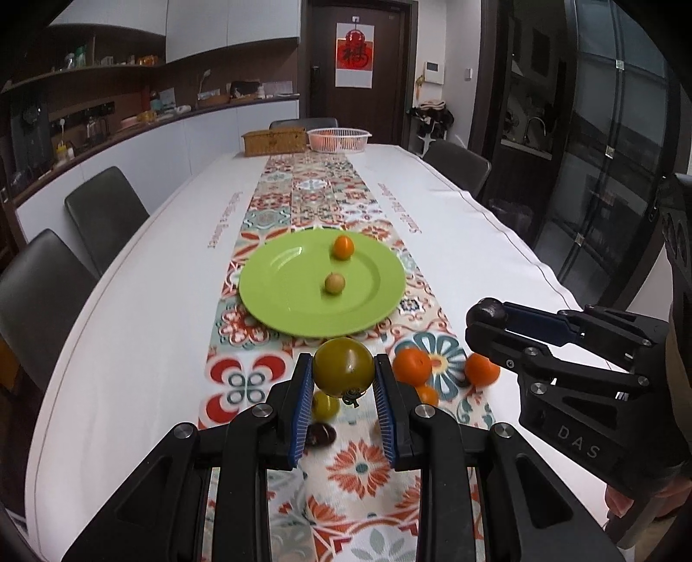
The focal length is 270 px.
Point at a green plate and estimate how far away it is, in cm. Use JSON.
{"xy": [282, 278], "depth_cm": 35.6}
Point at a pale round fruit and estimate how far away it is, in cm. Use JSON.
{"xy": [335, 282], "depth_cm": 32.3}
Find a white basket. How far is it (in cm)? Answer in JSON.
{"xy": [337, 139], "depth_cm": 92.0}
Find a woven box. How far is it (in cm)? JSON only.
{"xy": [277, 141], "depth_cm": 90.8}
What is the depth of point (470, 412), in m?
0.223
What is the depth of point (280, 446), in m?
0.065
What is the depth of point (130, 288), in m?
0.345
